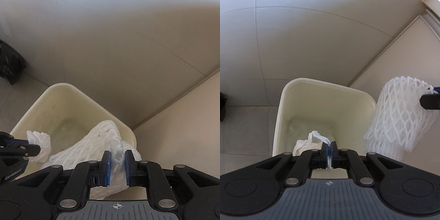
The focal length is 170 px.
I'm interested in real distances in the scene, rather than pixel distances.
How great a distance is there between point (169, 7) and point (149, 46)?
0.093 meters

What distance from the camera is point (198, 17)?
0.631 feet

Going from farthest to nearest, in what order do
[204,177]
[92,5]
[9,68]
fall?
[9,68] → [92,5] → [204,177]

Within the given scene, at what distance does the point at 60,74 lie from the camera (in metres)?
0.587

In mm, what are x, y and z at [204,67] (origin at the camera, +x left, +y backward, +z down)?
(-168, -261, -79)

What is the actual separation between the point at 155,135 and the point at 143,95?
0.369 feet

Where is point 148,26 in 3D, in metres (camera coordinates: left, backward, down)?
(-0.063, -0.254, -0.142)

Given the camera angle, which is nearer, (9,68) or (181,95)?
(181,95)

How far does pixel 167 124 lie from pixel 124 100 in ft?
0.621

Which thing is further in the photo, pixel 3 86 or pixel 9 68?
pixel 3 86

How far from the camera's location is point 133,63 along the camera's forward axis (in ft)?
1.162

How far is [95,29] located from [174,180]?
0.317 meters

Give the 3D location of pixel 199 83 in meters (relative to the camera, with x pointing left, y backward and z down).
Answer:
(-0.177, -0.297, -0.054)

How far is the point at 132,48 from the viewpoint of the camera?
1.038 ft

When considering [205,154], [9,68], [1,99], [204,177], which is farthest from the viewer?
[1,99]

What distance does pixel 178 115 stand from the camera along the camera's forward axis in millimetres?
331

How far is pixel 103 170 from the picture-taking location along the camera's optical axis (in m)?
0.094

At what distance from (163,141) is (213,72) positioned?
0.171 metres

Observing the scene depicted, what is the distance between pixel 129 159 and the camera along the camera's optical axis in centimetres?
10.9

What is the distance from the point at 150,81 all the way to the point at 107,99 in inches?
8.90

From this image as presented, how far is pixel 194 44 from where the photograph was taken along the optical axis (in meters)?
0.235

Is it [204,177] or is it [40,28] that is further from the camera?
[40,28]

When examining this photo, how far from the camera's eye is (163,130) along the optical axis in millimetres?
368
